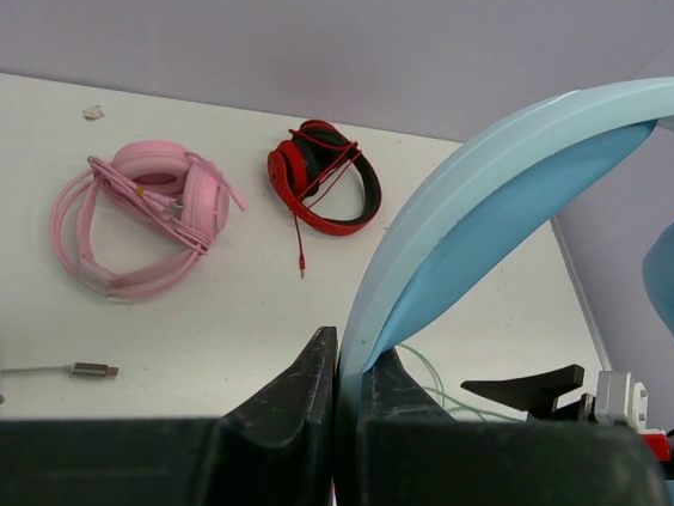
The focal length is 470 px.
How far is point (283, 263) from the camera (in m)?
0.696
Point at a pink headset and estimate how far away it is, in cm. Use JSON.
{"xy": [173, 189], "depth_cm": 59.8}
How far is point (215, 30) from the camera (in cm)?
64.9
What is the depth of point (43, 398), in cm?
51.4
